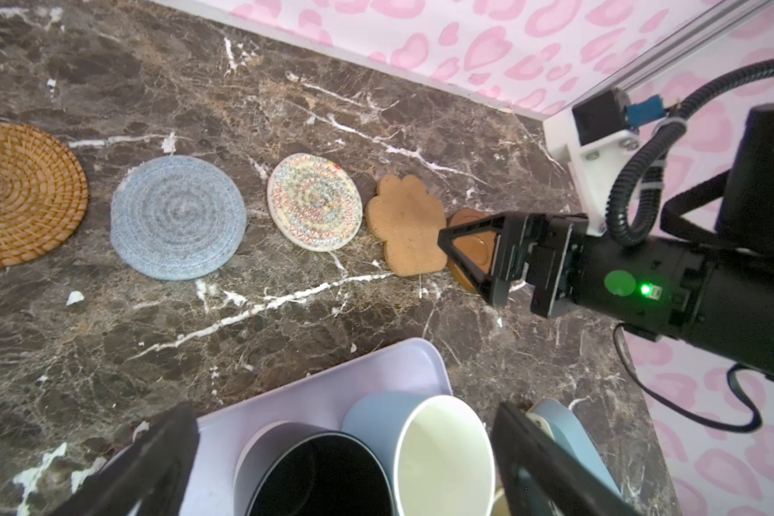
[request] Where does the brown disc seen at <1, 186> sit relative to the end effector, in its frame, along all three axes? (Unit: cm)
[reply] 24.3 cm to the left, then 2.3 cm up, then 15.7 cm forward
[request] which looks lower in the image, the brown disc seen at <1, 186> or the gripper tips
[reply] the gripper tips
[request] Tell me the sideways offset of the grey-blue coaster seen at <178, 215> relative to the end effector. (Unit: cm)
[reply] 13.8 cm to the left
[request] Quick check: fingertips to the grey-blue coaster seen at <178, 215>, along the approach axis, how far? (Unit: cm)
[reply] approx. 18.8 cm
